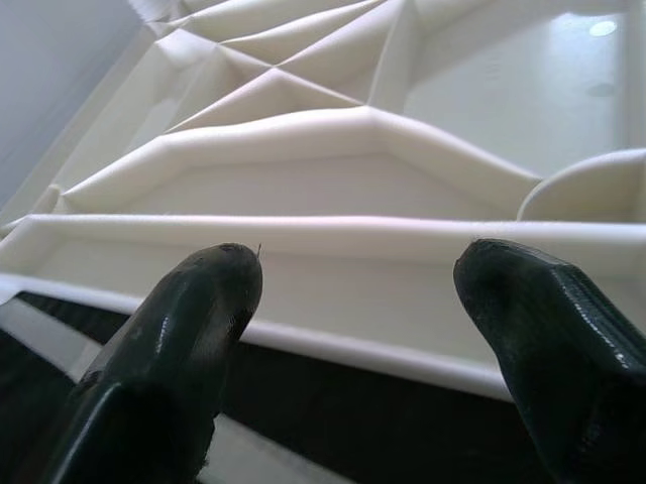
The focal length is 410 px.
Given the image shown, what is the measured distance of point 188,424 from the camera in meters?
0.062

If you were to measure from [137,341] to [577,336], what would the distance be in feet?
0.212

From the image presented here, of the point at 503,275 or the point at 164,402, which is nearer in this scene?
the point at 164,402

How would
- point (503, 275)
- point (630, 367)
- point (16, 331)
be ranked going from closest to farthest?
point (630, 367)
point (503, 275)
point (16, 331)

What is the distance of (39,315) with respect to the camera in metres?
0.264

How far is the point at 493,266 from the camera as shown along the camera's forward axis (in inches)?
3.37

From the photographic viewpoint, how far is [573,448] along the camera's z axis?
0.202 feet

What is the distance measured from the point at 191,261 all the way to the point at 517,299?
63mm

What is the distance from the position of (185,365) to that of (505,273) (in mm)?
60

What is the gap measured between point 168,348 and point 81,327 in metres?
0.225

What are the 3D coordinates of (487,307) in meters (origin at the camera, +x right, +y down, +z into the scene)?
(0.033, 0.015, 0.088)

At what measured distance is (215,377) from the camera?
72 millimetres

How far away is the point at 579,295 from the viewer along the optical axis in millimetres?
64

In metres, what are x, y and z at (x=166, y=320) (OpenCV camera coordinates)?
(-0.026, 0.013, 0.063)

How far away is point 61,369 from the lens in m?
0.237

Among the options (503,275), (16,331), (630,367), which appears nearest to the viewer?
(630,367)

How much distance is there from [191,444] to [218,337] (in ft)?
0.058

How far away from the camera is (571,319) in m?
0.062

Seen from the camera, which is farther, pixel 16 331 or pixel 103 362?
pixel 16 331

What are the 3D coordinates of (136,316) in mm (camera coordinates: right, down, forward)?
(-31, 13, 65)

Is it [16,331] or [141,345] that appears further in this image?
[16,331]

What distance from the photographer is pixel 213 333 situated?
2.81 inches
